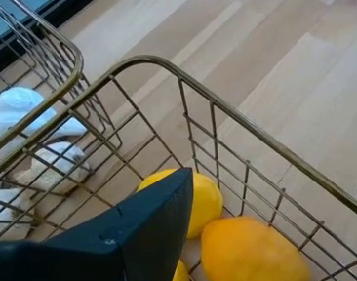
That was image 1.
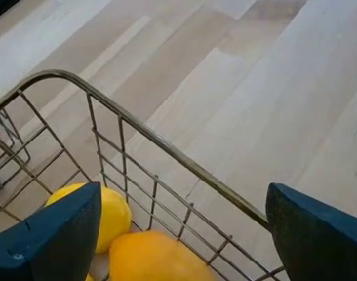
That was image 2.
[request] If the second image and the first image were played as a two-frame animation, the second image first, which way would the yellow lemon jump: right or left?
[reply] Right.
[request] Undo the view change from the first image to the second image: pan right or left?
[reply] Left.
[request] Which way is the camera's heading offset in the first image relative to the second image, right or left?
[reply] Left.
